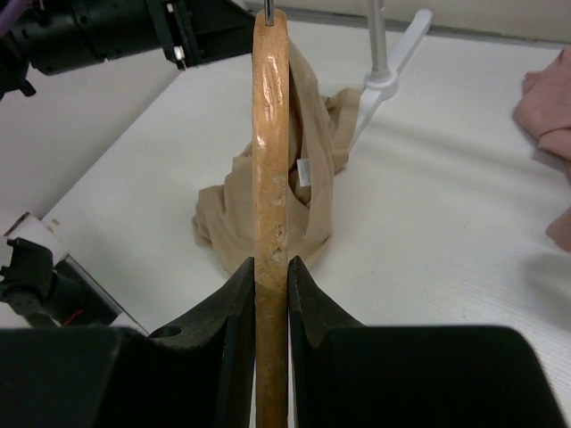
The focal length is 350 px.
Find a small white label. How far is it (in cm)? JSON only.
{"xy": [304, 171], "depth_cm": 37.6}
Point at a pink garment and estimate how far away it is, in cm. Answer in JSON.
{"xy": [544, 107], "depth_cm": 47.1}
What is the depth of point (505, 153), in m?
0.479
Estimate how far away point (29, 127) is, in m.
0.683
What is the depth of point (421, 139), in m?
0.534
